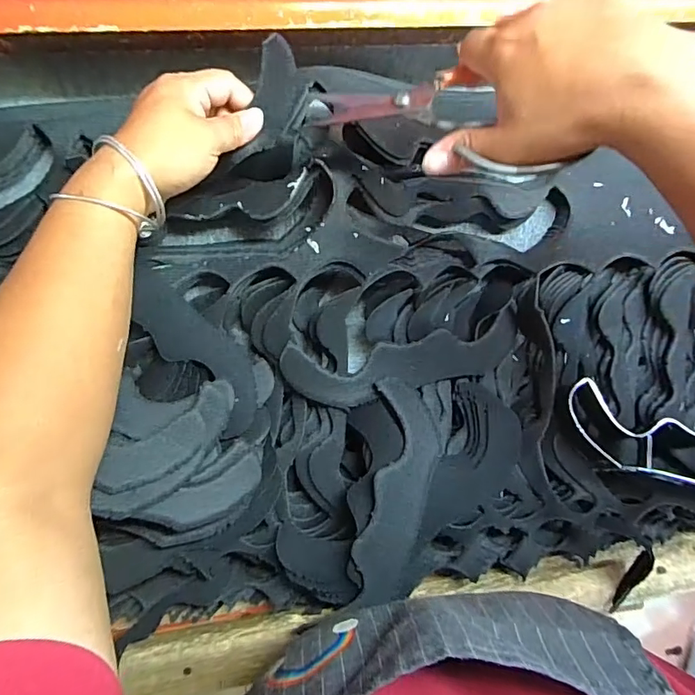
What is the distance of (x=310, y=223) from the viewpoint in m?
0.416

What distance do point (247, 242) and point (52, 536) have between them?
0.280 meters

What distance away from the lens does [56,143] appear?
15.81 inches

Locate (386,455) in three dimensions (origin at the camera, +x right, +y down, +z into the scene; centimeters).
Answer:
(3.1, 8.7, 38.5)

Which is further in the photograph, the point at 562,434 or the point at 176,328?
the point at 562,434

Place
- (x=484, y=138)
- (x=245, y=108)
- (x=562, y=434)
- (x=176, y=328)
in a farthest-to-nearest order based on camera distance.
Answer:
1. (x=562, y=434)
2. (x=176, y=328)
3. (x=245, y=108)
4. (x=484, y=138)

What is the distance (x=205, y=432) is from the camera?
36.0 cm

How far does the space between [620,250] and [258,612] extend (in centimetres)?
46.3

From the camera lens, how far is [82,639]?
0.215m

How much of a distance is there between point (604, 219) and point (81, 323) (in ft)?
1.466

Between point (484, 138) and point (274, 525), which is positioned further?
point (274, 525)

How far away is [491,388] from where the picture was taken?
441 mm

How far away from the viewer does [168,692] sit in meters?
0.372

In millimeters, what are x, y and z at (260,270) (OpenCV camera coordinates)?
(-73, -64, 396)

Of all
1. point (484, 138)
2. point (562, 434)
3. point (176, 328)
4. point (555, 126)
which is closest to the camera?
point (555, 126)

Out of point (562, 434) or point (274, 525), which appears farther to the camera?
point (562, 434)

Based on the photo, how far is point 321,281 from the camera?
445 millimetres

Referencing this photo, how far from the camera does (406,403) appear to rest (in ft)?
1.318

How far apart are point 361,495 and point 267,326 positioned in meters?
0.157

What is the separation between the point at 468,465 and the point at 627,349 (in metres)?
0.206

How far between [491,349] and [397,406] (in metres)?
0.112

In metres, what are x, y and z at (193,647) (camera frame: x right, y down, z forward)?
(-0.123, 0.239, 0.379)

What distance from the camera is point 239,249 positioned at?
42.4 centimetres
